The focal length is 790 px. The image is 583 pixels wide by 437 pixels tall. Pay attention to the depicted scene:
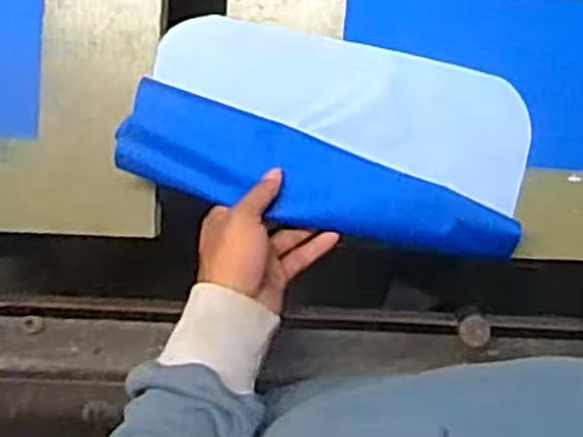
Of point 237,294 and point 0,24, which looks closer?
point 237,294

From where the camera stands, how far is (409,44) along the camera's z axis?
0.67 metres

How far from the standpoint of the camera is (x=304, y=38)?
665 mm

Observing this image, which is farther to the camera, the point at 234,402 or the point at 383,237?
the point at 383,237

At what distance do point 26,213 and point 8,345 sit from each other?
0.11 meters

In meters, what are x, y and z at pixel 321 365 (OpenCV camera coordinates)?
(0.028, 0.127, 0.699)

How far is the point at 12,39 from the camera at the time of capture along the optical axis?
0.68m

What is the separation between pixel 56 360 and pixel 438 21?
0.42m

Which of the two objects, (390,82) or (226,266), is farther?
(390,82)

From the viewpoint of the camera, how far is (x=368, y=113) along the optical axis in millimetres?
653

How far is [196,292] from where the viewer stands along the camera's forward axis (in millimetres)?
569

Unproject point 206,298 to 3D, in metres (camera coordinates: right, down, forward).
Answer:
(-0.055, 0.054, 0.564)

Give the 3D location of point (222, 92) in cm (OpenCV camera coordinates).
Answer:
(-5.2, -10.2, 65.3)

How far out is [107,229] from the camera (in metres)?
0.68

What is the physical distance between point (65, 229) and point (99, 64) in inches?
5.40

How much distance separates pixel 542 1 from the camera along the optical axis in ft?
2.12

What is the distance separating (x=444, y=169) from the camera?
65.3cm

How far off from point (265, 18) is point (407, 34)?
11.9 cm

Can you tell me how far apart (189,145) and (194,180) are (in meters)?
0.03

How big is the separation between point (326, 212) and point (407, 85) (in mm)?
128

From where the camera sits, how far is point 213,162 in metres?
0.64
